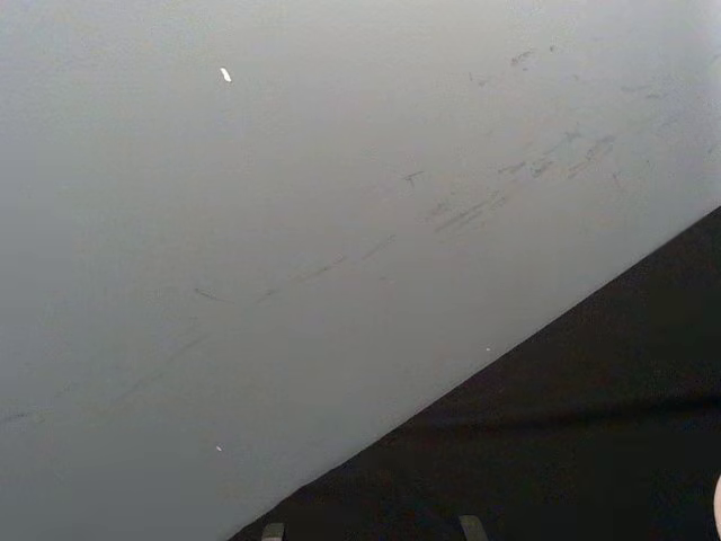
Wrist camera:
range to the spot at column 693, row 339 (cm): 45
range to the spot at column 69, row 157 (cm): 33
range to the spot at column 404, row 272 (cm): 44
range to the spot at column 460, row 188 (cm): 45
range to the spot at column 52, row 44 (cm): 31
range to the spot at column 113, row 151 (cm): 34
